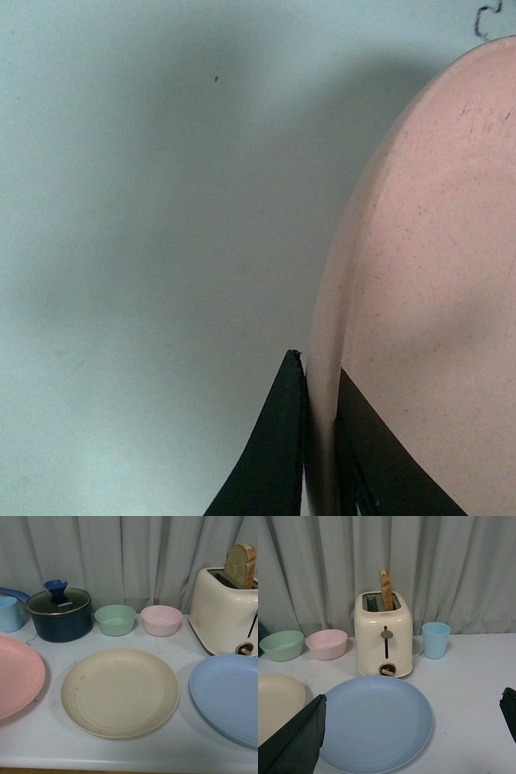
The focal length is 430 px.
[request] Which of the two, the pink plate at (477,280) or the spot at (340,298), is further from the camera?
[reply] The pink plate at (477,280) lies farther out.
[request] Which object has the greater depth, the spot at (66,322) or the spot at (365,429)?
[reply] It would be the spot at (66,322).
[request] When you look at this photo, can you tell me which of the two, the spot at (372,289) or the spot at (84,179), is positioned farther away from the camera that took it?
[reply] The spot at (84,179) is farther.
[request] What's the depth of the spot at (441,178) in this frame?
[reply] It's 14.5 centimeters away.
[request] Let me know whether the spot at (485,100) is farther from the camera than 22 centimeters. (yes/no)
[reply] no
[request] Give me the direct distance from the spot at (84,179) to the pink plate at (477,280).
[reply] 15.2 centimeters
